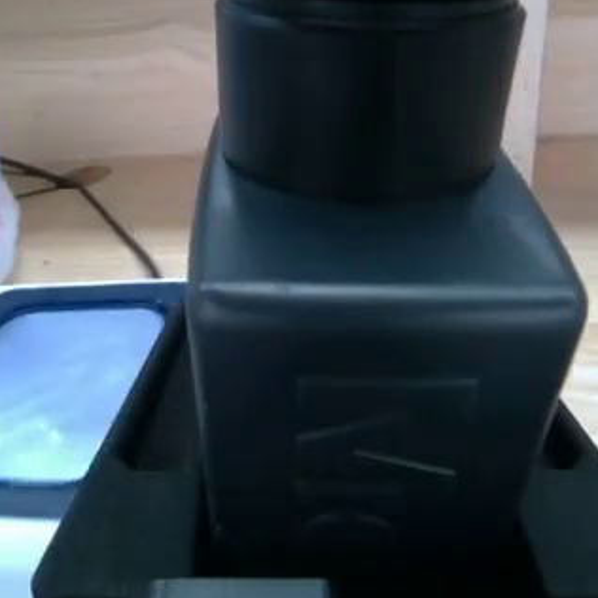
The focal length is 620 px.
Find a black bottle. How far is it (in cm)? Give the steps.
Location: (388, 303)
Endpoints: (190, 275), (576, 275)
Size in the image = 576 - 190 = 386 px
Real size ≈ 3.7 cm
Depth = focal length * real size / size in the image = 620 * 3.7 / 386 = 5.9 cm
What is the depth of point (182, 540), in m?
0.07
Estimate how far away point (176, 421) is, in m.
0.09
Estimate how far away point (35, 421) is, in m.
0.18
